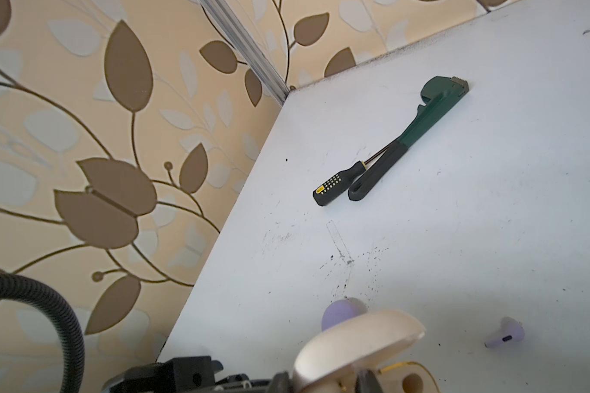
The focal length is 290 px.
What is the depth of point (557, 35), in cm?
38.9
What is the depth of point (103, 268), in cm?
51.6
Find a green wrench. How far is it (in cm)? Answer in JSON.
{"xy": [405, 146], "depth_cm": 42.4}
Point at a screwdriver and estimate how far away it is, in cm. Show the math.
Location: (336, 185)
Opposite edges: (315, 201), (389, 145)
Span in pixels = √((389 - 315)² + (201 - 145)²) = 93 px
True span ≈ 13.8 cm
Depth = focal length · true span / span in pixels = 290 · 13.8 / 93 = 43.0 cm
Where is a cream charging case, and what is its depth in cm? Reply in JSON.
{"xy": [405, 390], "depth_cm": 11.1}
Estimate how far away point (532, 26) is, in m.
0.42
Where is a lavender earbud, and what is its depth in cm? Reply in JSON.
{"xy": [504, 334], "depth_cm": 24.9}
